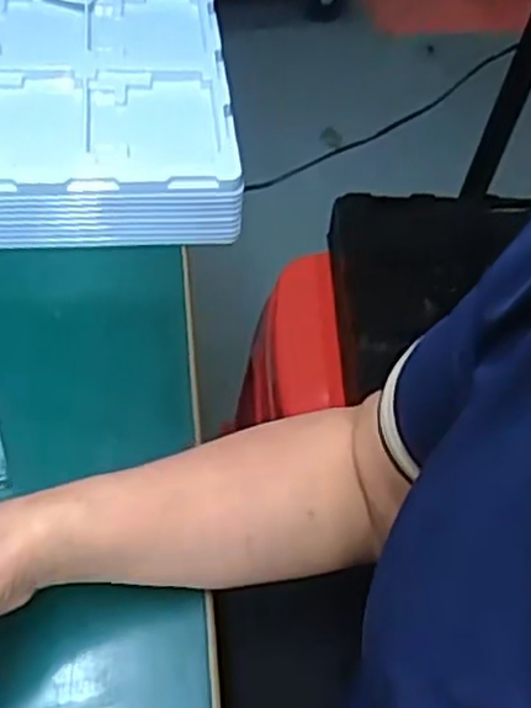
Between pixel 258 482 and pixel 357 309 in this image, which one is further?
pixel 357 309

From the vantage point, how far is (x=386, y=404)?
1.376ft

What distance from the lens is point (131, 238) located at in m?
0.61

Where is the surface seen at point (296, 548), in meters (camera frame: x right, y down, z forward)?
(0.017, 0.106, 0.450)

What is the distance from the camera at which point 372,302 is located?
0.90 m

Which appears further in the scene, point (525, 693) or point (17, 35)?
point (17, 35)

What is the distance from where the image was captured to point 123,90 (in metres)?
0.65

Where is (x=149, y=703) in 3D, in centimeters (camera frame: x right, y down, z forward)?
(-5.9, 17.7, 41.4)

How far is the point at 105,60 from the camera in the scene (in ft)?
2.17

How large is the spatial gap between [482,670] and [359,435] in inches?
8.04

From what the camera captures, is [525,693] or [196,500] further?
[196,500]

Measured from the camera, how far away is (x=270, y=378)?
90.8 centimetres

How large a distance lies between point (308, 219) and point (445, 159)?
0.20 m

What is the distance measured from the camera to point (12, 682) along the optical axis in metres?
0.41

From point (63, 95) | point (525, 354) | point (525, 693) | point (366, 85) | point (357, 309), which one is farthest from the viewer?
point (366, 85)

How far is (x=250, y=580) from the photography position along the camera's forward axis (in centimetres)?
45.2

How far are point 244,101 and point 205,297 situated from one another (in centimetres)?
87.6

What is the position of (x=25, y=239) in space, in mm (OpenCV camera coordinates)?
(-175, -83, 602)

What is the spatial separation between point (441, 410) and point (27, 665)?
0.800ft

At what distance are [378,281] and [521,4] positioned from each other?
157.8 cm

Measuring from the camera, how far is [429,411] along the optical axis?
1.218 feet

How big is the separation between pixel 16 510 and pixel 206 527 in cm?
9.7

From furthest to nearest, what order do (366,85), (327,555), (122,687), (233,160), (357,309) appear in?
(366,85), (357,309), (233,160), (327,555), (122,687)
